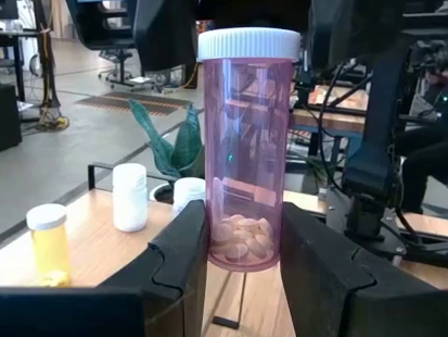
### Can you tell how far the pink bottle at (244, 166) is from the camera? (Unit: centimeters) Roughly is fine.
9 cm

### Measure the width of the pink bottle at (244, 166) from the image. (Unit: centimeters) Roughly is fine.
2 cm

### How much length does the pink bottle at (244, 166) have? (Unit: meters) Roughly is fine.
0.06 m

